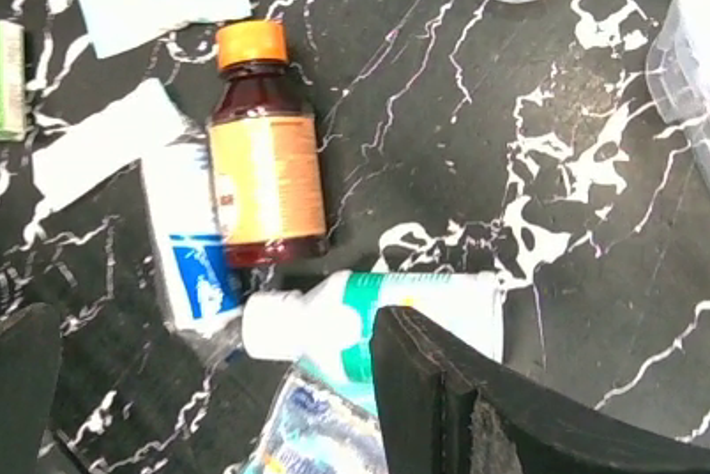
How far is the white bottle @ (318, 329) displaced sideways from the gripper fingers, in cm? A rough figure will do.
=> Right 3 cm
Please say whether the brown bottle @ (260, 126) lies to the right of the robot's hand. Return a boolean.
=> True
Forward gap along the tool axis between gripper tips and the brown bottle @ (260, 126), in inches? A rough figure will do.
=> About 5 in
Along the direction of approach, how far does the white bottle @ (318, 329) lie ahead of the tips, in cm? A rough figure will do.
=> About 6 cm
